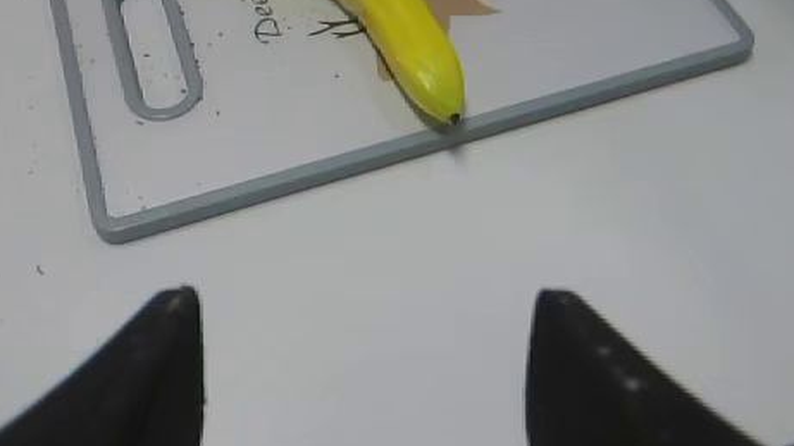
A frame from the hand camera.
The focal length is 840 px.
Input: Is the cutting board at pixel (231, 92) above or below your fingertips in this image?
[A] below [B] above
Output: [B]
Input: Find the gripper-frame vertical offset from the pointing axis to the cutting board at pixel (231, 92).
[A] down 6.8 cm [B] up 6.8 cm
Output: [A]
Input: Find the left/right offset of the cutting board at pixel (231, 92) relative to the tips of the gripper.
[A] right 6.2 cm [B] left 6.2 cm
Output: [B]
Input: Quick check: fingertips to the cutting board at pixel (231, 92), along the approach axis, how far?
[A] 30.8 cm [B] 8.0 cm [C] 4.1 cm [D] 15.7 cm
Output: [A]
